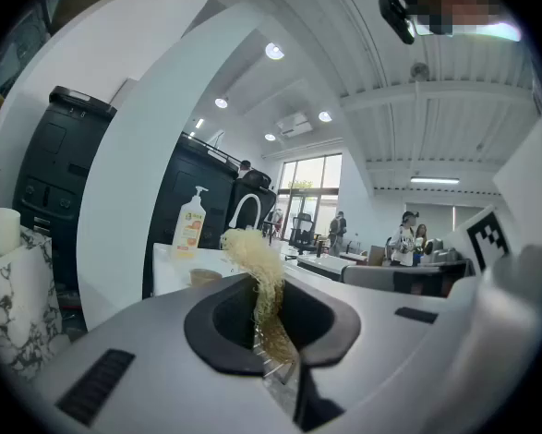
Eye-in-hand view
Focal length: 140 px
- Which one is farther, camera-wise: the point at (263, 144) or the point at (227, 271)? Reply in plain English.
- Looks like the point at (263, 144).
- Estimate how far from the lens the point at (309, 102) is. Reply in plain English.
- 3.27 meters.
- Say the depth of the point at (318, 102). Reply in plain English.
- The point at (318, 102) sits about 3.21 meters away.
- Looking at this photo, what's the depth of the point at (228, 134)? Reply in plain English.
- 4.64 meters.
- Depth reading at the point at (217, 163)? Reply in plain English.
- Depth: 0.77 meters.
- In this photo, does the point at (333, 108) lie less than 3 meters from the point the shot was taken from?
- Yes.
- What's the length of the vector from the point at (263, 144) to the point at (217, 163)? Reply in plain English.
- Close to 5.79 meters.
